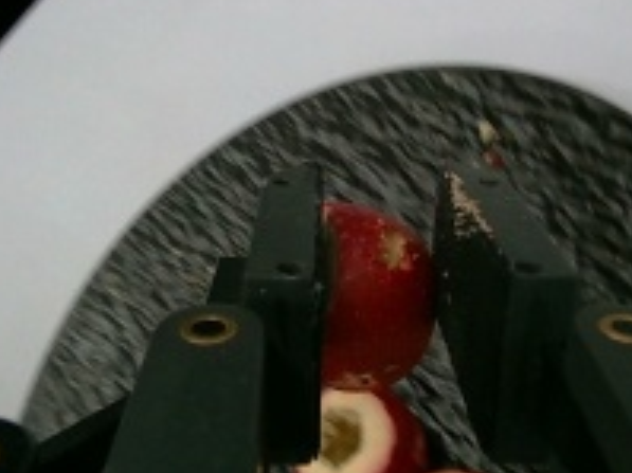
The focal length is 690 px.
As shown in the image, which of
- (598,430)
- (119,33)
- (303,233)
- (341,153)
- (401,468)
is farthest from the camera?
(119,33)

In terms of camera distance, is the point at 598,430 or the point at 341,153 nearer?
the point at 598,430

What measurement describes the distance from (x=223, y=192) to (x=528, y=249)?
6.63 inches

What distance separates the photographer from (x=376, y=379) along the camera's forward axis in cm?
9.9

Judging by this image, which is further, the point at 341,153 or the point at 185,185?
the point at 185,185

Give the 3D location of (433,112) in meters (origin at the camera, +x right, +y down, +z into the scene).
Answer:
(0.035, -0.037, 0.203)

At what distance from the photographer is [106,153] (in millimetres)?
333

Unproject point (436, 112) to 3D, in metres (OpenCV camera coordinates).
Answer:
(0.036, -0.037, 0.202)

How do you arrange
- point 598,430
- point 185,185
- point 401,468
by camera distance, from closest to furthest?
1. point 598,430
2. point 401,468
3. point 185,185

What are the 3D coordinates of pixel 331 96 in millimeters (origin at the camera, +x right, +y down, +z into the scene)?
(5, -46, 226)

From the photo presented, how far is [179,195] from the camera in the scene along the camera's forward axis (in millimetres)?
243

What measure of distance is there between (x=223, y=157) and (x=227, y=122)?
5.9 cm

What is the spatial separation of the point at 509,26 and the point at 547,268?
7.17 inches

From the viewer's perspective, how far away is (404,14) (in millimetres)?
268

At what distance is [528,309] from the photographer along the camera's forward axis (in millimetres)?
73

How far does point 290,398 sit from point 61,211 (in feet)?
0.900

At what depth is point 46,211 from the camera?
333mm

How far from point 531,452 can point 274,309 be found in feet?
0.112

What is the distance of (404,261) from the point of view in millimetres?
97

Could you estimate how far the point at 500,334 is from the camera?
7.6 cm

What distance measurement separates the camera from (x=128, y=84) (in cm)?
35.9

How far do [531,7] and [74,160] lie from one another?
22.9 cm

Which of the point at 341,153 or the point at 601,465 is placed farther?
the point at 341,153
